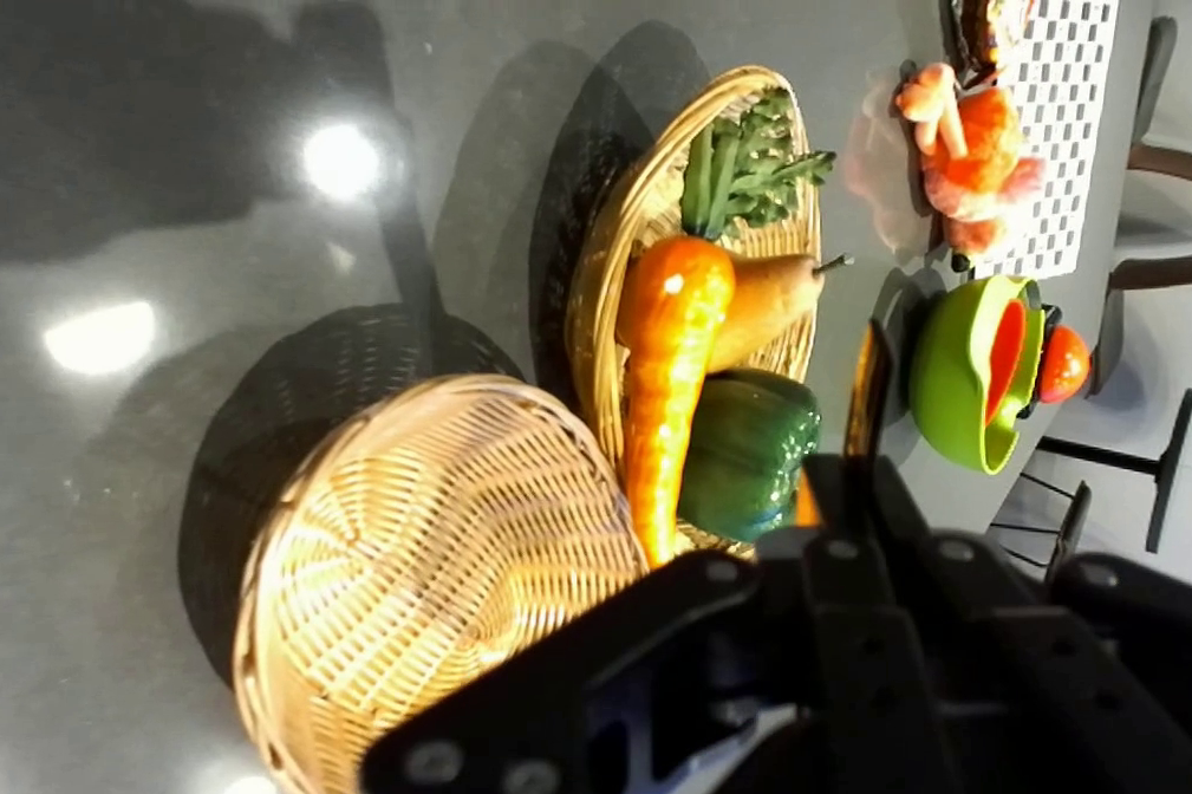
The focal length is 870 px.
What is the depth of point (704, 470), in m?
0.40
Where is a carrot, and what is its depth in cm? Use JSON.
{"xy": [670, 366], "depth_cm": 33.9}
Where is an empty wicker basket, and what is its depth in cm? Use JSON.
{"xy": [421, 557], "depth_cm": 34.1}
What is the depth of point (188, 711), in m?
0.28
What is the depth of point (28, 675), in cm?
24.3
